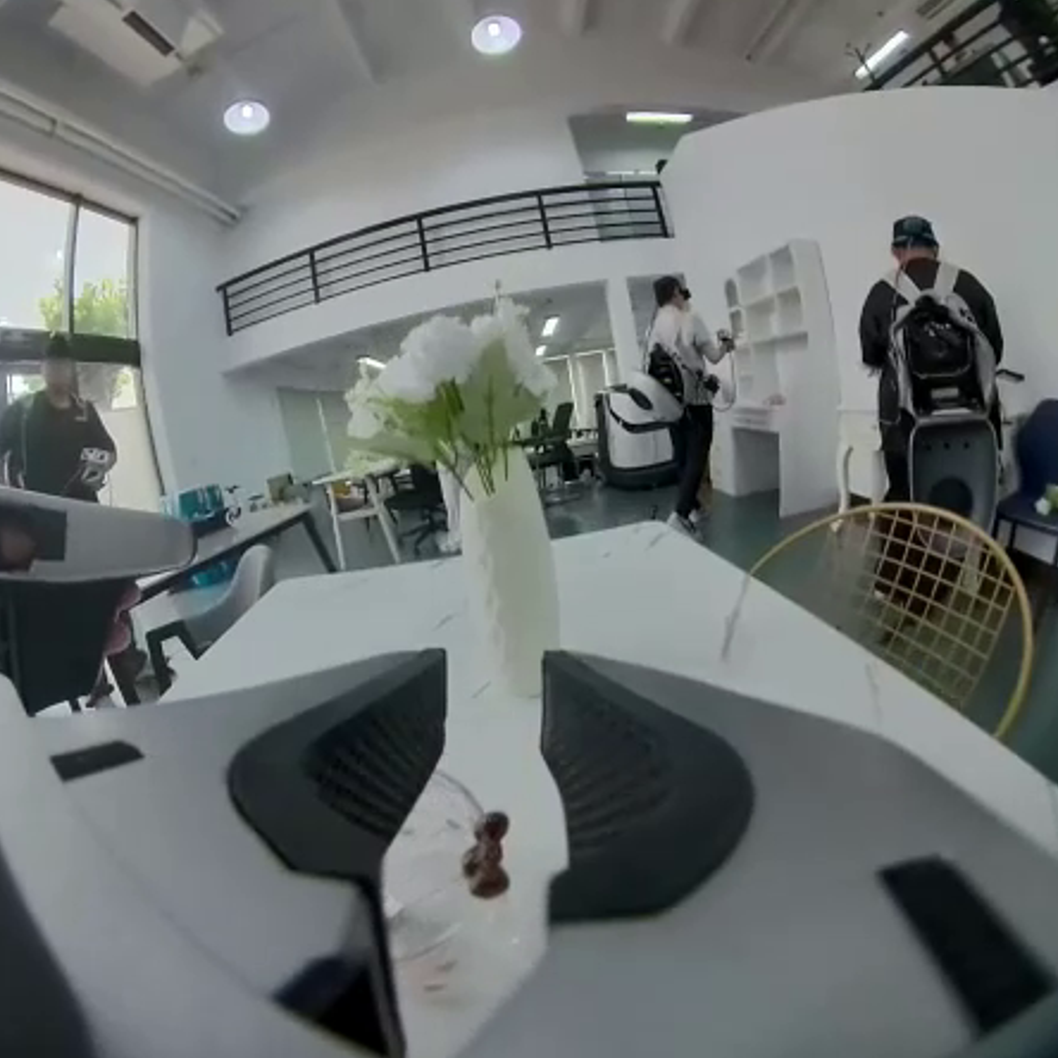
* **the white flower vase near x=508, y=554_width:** 7 cm
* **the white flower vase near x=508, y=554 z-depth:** 26 cm
